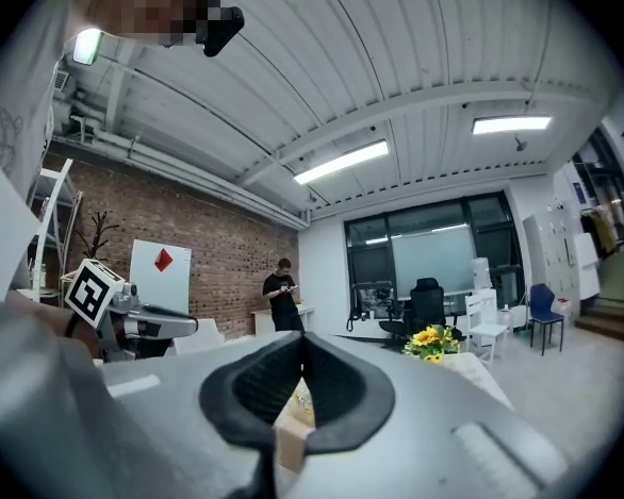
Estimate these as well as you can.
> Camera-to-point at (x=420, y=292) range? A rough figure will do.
2.1 metres
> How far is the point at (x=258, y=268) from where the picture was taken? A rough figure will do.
2.8 metres
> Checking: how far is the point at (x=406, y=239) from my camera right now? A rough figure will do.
3.1 metres
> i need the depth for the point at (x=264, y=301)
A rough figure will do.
2.8 metres
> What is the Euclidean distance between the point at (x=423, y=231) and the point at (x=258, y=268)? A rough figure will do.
3.4 metres
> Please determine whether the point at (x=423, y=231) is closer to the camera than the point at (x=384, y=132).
No
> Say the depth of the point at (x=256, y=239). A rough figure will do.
2.9 metres
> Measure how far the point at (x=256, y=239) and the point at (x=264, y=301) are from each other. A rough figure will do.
1.2 metres
